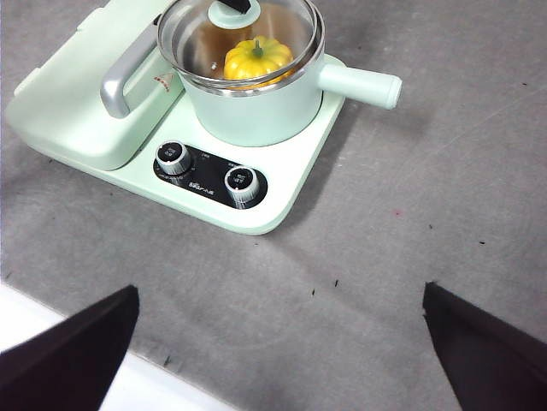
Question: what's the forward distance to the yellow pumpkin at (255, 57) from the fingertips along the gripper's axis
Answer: 13.6 inches

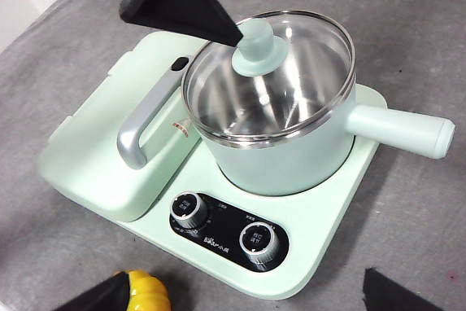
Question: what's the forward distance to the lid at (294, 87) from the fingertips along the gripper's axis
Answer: 9.0 inches

